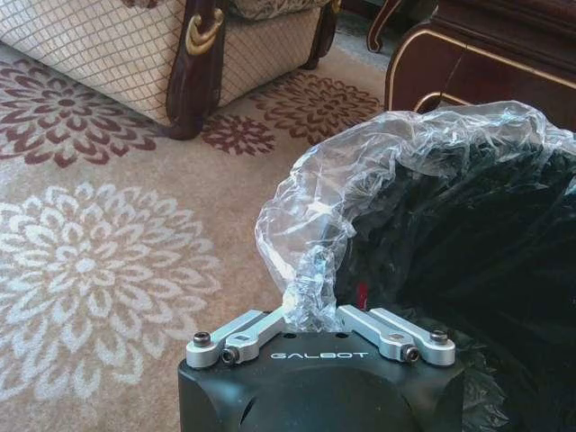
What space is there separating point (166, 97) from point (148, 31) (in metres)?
0.14

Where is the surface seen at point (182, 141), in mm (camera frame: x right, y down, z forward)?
(-283, -209, 935)

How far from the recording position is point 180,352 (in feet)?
1.76

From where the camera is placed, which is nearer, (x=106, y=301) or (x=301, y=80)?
(x=106, y=301)

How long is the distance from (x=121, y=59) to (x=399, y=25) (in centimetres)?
177.7

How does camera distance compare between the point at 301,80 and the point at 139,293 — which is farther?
the point at 301,80

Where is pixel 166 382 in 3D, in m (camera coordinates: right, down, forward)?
(-0.175, 0.231, 0.502)

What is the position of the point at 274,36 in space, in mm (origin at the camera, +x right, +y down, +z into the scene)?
(-45, -570, 1088)

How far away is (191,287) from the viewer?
625 millimetres

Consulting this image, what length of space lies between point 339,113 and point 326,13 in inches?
16.35

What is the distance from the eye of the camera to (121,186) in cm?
76.6

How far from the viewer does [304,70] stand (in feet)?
4.92

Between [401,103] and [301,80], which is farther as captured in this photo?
[301,80]

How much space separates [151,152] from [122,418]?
606 millimetres

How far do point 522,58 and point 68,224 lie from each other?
34.29 inches

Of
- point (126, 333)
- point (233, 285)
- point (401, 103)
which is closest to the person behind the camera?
point (126, 333)

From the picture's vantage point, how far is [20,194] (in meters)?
0.69

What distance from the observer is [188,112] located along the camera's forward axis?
0.87 meters

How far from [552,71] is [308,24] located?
0.89m

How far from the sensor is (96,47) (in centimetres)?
81.8

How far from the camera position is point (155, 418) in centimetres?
46.7

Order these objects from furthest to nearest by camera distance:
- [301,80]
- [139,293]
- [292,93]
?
[301,80], [292,93], [139,293]

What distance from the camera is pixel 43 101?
92.4cm
